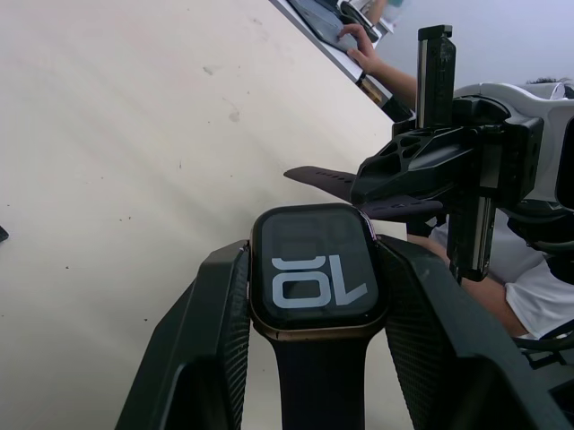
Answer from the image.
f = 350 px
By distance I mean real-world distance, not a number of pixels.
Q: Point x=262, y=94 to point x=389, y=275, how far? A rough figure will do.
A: approx. 306 mm
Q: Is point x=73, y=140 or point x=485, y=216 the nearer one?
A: point x=485, y=216
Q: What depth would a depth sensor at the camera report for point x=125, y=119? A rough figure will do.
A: approx. 215 mm
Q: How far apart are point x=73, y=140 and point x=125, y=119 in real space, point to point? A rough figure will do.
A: approx. 39 mm
